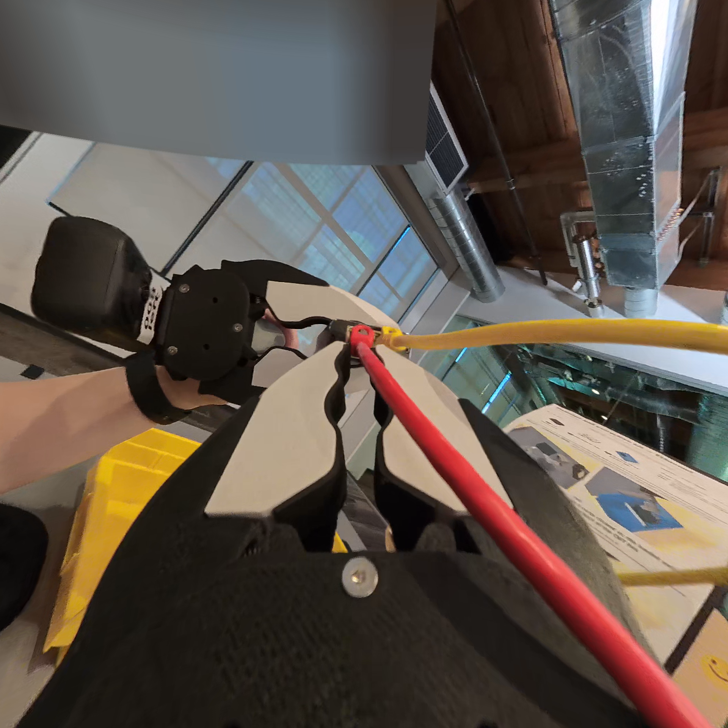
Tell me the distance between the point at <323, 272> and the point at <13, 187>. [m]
Looks like 2.2 metres.

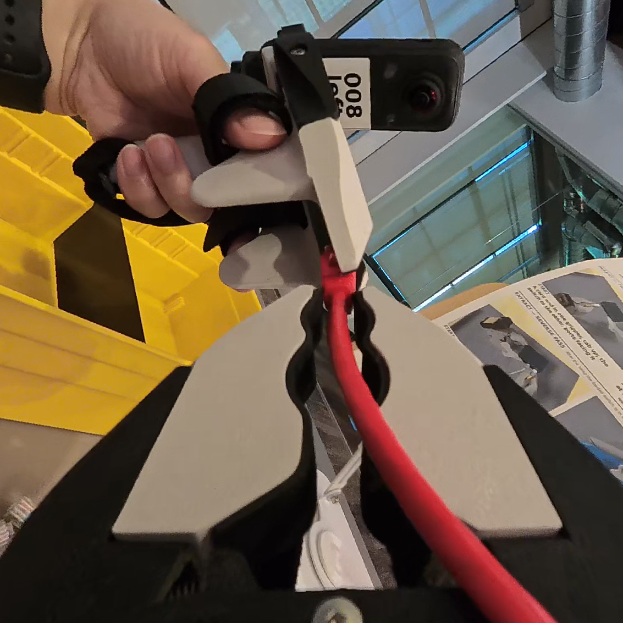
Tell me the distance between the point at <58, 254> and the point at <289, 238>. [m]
Looks like 0.3 metres.

